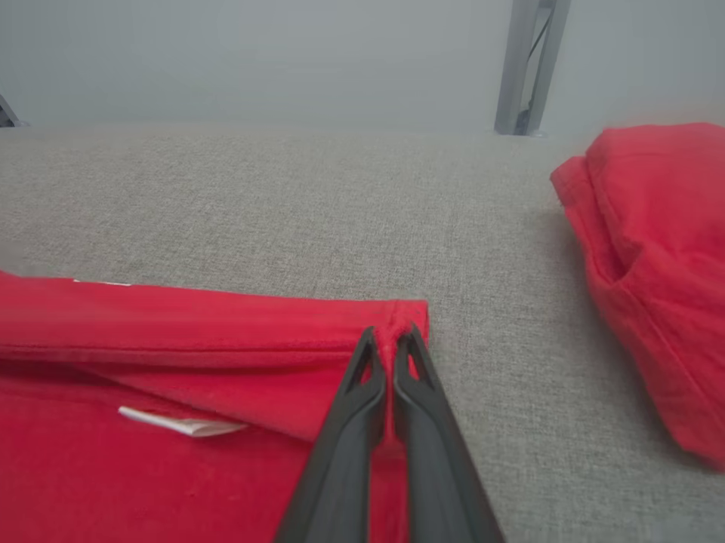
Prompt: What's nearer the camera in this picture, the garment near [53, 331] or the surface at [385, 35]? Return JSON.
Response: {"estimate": "garment near [53, 331]"}

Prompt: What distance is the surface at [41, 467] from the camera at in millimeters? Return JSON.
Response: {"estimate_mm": 138}

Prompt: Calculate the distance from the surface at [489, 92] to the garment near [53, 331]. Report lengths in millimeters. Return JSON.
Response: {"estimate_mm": 584}

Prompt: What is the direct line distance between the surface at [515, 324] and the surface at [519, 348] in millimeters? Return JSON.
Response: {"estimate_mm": 12}

